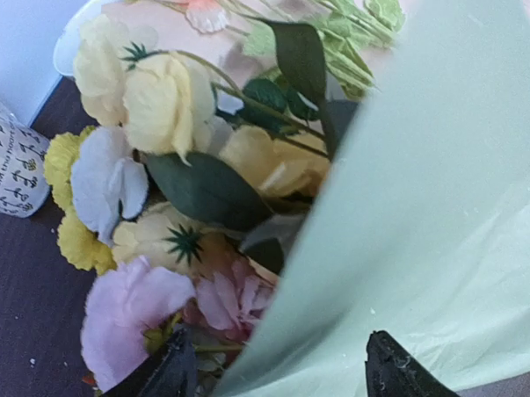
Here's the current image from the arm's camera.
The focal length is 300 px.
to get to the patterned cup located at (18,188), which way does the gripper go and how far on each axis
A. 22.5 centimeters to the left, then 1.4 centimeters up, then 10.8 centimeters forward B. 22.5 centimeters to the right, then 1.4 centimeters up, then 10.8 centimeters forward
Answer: A. 22.5 centimeters to the left, then 1.4 centimeters up, then 10.8 centimeters forward
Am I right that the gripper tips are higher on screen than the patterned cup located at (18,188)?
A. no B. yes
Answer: A. no
